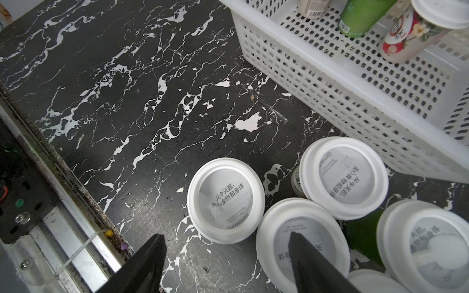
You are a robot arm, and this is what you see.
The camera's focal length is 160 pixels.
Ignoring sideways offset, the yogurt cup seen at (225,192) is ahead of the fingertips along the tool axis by 55 mm.
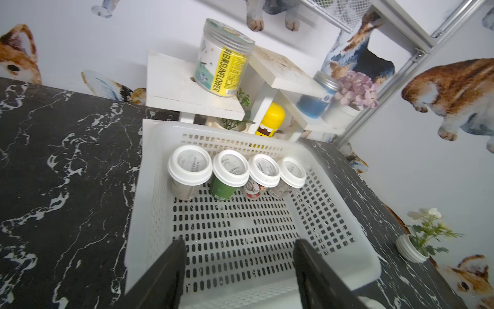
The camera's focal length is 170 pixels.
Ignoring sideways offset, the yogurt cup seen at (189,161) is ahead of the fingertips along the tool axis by 188 mm.
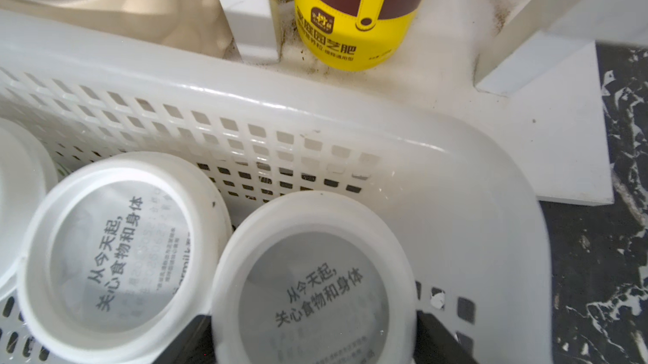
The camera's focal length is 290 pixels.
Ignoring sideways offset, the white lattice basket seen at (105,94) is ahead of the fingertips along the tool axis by 42 mm.
